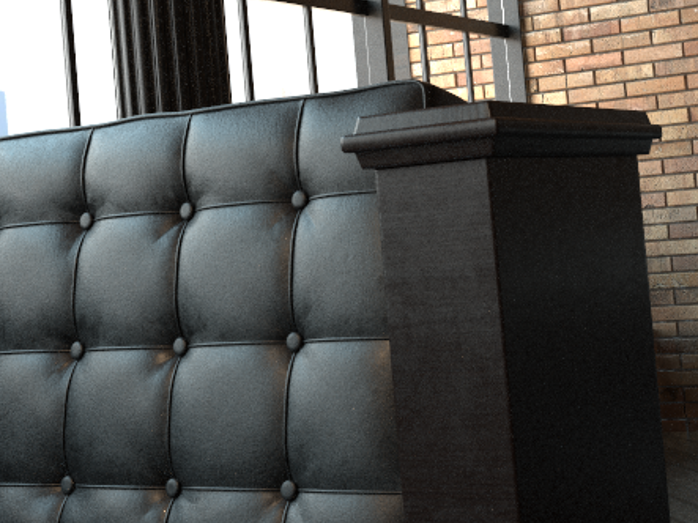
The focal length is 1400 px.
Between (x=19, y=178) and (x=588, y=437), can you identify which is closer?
(x=588, y=437)

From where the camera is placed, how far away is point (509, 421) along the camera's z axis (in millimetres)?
1455

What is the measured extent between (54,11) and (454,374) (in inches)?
111

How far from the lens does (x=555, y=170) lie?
1.59 metres

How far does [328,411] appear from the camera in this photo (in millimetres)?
1644

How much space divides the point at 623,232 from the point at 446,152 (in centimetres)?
39

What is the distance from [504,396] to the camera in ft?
4.78

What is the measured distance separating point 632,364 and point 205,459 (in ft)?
1.77

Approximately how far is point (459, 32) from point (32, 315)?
14.3 ft

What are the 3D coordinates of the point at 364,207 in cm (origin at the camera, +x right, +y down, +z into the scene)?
(2, -6, 166)

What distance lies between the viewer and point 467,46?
6.08 m

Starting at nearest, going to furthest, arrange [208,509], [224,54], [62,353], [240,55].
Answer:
[208,509]
[62,353]
[224,54]
[240,55]

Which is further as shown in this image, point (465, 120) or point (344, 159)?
point (344, 159)

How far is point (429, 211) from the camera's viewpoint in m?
1.49

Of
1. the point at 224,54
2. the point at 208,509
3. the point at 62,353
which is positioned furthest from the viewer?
the point at 224,54

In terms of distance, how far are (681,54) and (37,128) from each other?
315 cm

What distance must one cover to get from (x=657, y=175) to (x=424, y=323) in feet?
15.8

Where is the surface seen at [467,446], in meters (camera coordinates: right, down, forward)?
(0.13, 0.19, 1.48)

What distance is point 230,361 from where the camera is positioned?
173cm

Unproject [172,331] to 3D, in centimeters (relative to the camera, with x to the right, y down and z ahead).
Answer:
(-22, 9, 181)

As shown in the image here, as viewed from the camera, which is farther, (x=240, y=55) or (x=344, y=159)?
(x=240, y=55)

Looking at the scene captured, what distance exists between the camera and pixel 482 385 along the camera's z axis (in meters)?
1.47

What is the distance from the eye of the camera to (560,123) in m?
1.54
